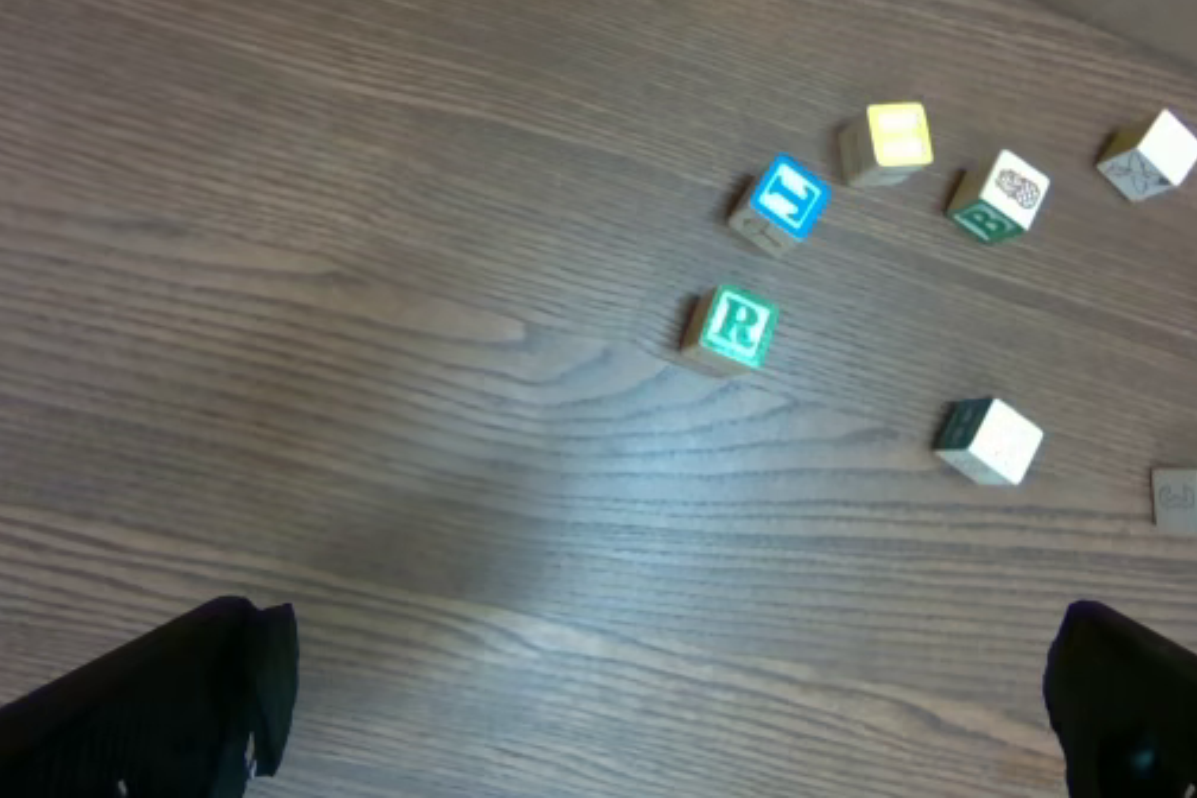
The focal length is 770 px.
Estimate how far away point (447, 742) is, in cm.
31.8
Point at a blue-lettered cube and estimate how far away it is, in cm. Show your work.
Position in the image: (775, 214)
Edge pixels: (755, 243), (808, 172)
Apparent size = √((808 − 755)² + (243 − 172)²) = 89 px
Physical size ≈ 3.9 cm
Depth = focal length × physical size ÷ apparent size = 770 × 3.9 ÷ 89 = 33.7 cm
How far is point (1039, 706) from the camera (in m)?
0.38
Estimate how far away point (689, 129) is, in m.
0.37
